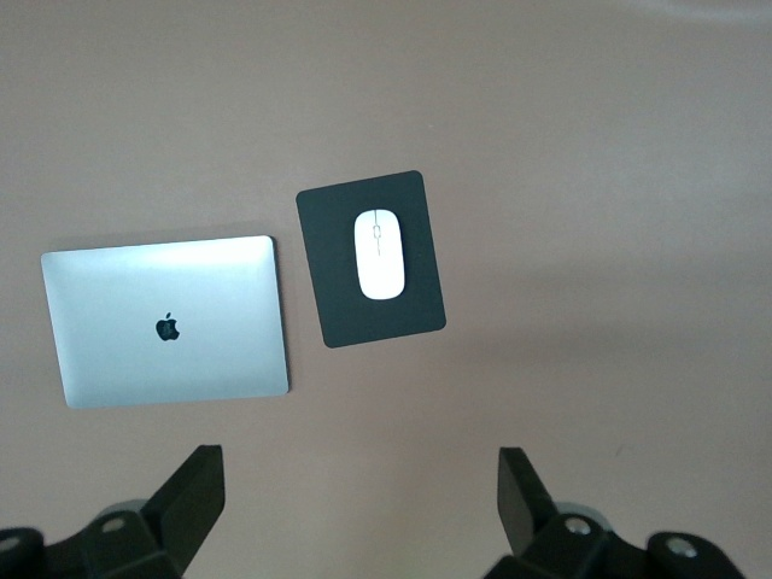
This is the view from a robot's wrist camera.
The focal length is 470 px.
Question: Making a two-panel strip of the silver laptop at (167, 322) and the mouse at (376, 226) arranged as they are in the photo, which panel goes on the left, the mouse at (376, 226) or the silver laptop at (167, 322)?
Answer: the silver laptop

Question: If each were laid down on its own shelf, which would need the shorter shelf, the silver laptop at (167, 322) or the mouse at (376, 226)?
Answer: the mouse

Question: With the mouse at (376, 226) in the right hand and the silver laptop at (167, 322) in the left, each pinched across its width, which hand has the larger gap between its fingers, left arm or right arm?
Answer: left arm

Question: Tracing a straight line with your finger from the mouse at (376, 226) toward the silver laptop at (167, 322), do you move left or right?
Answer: left

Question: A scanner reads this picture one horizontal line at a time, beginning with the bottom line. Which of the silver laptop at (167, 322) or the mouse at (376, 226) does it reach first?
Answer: the silver laptop

